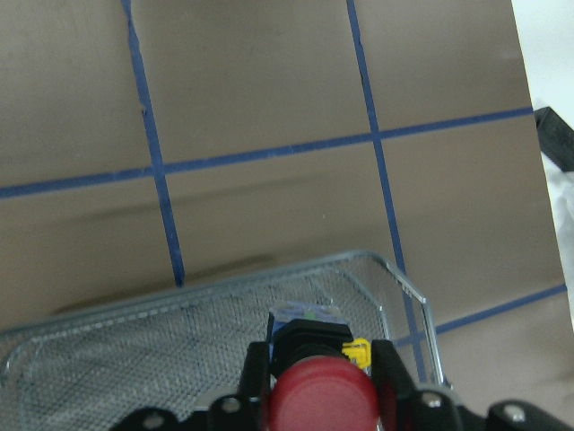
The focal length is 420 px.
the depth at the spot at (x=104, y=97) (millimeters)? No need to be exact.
387
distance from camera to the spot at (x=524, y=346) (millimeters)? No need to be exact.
525
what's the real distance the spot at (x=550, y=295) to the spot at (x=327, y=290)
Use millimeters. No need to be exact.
316
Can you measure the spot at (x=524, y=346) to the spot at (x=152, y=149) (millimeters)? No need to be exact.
500
